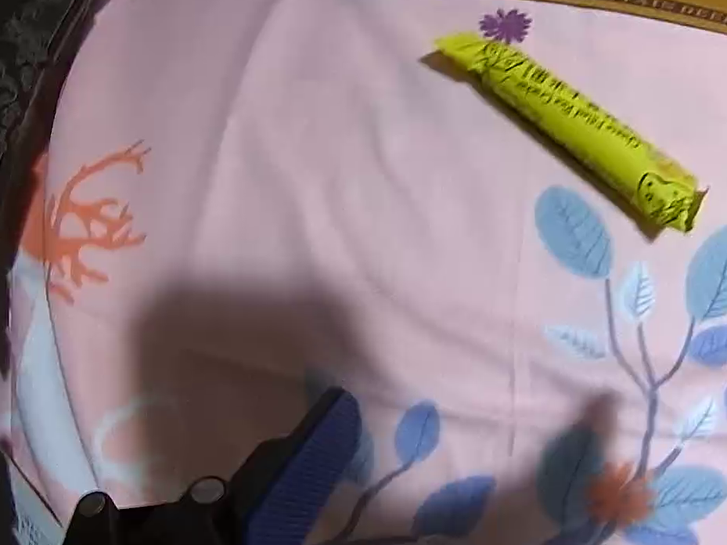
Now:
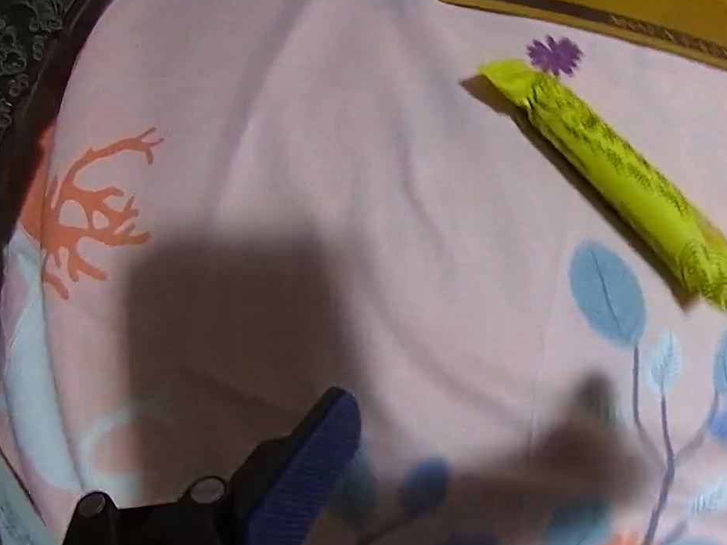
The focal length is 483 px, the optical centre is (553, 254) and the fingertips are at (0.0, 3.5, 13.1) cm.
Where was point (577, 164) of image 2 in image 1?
[531, 117]
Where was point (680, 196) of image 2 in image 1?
[631, 133]
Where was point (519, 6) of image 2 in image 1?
out of view
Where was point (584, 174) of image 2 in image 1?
[539, 125]
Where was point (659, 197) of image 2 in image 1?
[611, 137]
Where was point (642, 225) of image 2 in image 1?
[599, 164]
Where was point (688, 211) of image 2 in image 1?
[640, 146]
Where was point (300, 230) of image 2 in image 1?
[284, 212]
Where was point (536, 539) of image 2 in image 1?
[530, 476]
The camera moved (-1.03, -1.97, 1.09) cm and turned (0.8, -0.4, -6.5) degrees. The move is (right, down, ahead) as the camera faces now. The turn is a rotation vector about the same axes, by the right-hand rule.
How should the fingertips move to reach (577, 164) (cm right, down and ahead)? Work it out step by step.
Match in image 1: (531, 117)
Lens distortion: too large to triangulate
Depth by eye ≈ 18.5 cm
Right of the camera = (x - centre x) * depth / focal length = (577 - 553) * 18.5 / 483 = 0.9 cm
Down from the camera = (y - centre y) * depth / focal length = (164 - 254) * 18.5 / 483 = -3.4 cm
Offset = (right, down, depth) - fingertips = (0.9, -3.4, 18.5) - (0.0, 3.5, 13.1) = (0.9, -6.9, 5.4) cm
If I closed now, would that point be between the fingertips? no
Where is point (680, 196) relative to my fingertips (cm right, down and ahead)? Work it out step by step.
Match in image 1: (631, 133)
Lens distortion: small
With the camera's turn undone = (631, 133) rotated by (-0.8, 0.4, 6.5) degrees = (647, 150)
Disparity in y = 150 - 196 = -46 px
Pixels from centre = 150 - 254 = -104 px
Depth = (focal length * move down - pixels from centre * move ahead) / disparity = (483 * (-1.97) - (-104) * 1.09) / (-46) = (-951.51 - (-113.36)) / (-46) = -838.15 / (-46) = 18.2 cm
Right of the camera ≈ 4.9 cm
Down from the camera ≈ -2.3 cm
Offset = (right, down, depth) - fingertips = (4.9, -2.3, 18.2) - (0.0, 3.5, 13.1) = (4.9, -5.8, 5.1) cm
If I closed now, would that point be between the fingertips? no
